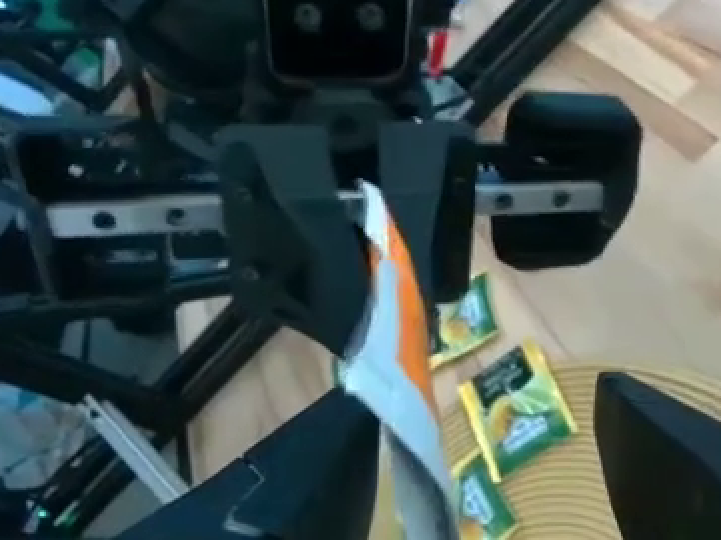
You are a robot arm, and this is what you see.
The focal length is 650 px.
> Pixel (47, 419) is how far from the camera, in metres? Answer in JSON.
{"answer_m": 3.017}
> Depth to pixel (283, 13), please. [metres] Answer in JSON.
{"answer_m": 0.198}
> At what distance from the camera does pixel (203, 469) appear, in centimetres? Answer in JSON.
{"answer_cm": 64.2}
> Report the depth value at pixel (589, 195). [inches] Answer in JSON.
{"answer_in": 8.4}
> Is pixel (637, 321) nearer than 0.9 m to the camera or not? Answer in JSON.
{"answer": true}
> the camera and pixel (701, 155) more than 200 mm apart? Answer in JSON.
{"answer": true}
